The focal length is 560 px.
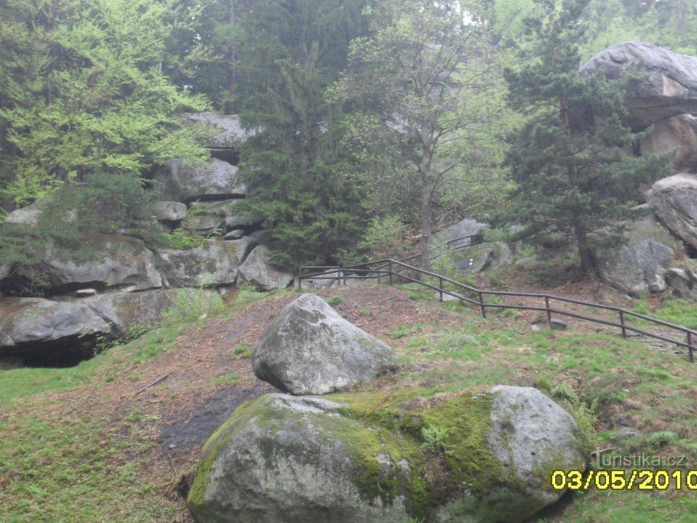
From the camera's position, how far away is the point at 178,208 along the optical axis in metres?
26.8

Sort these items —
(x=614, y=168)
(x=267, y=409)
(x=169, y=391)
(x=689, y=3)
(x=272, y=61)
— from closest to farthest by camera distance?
(x=267, y=409) → (x=169, y=391) → (x=614, y=168) → (x=272, y=61) → (x=689, y=3)

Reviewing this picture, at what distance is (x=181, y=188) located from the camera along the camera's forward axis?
28.0 meters

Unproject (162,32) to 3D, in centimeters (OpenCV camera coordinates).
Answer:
(-1036, -1275, 3028)

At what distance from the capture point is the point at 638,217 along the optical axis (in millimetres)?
17858

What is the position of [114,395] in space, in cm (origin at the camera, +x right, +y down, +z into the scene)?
(-544, 312, 1254)

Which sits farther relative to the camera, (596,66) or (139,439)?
(596,66)

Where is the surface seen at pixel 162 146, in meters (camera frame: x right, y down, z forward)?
(-8.94, -5.52, 26.07)

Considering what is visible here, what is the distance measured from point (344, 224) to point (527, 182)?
331 inches

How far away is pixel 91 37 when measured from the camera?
26.3 metres

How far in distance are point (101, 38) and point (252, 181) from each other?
10777 mm

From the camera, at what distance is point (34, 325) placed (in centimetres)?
1883

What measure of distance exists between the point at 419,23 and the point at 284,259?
1093 centimetres

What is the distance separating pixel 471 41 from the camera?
21.4m

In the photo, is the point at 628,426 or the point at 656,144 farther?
the point at 656,144

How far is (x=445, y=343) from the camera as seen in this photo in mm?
13301

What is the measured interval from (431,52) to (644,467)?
18.3 m

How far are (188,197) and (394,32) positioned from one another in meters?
13.1

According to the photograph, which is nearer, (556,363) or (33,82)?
(556,363)

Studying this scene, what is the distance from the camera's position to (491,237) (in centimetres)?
2137

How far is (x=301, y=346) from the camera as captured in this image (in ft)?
33.9

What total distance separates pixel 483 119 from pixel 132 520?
1798cm

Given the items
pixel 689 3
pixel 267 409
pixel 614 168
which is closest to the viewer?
pixel 267 409
